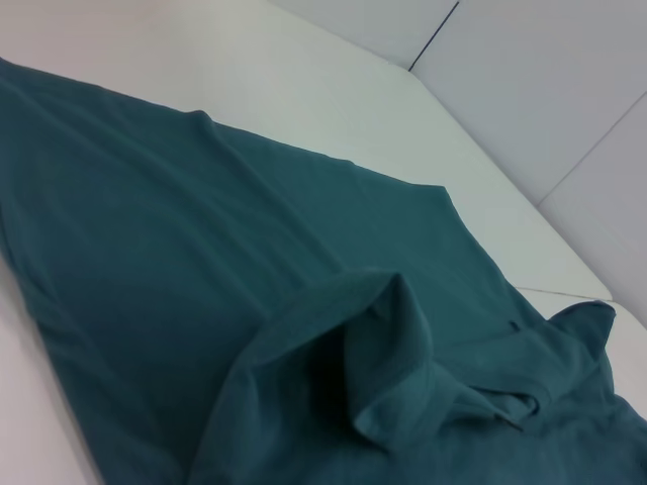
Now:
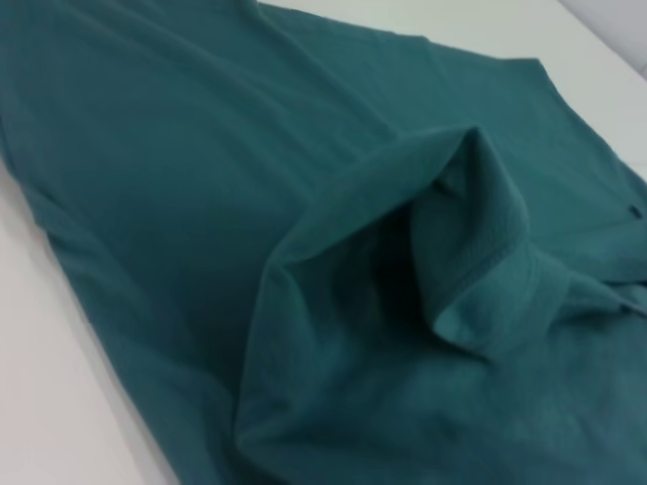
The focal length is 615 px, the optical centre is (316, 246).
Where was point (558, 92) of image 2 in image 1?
[458, 216]
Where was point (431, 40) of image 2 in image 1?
[355, 164]
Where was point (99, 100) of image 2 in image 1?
[80, 205]
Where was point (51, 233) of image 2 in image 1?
[40, 322]
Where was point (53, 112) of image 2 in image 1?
[42, 214]
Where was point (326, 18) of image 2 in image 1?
[270, 140]
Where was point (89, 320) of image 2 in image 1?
[72, 400]
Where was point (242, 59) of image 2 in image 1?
[200, 173]
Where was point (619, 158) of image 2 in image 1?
[505, 278]
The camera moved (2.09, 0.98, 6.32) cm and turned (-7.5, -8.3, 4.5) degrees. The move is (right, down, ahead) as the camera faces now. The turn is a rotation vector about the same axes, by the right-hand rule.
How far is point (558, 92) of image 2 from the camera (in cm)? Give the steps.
Match in image 1: (458, 216)
Lens distortion: small
Without the rotation = (458, 216) rotated by (7.5, 8.3, -4.5) degrees = (553, 115)
Shift in y = 115 − 92 = 23 px
Pixels from centre = 115 − 246 = -131 px
Depth = (focal length × move down − pixels from centre × move ahead) / shift = (615 × 0.98 − (-131) × 6.32) / 23 = (602.7 − (-827.92)) / 23 = 1430.62 / 23 = 62.2 cm
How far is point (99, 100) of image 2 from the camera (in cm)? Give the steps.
Match in image 1: (80, 205)
Lens distortion: small
Without the rotation = (80, 205) rotated by (7.5, 8.3, -4.5) degrees = (169, 141)
Shift in x = 169 − 99 = 70 px
Pixels from centre = 169 − 316 = -147 px
Depth = (focal length × move right − pixels from centre × move ahead) / shift = (615 × 2.09 − (-147) × 6.32) / 70 = (1285.35 − (-929.04)) / 70 = 2214.39 / 70 = 31.6 cm
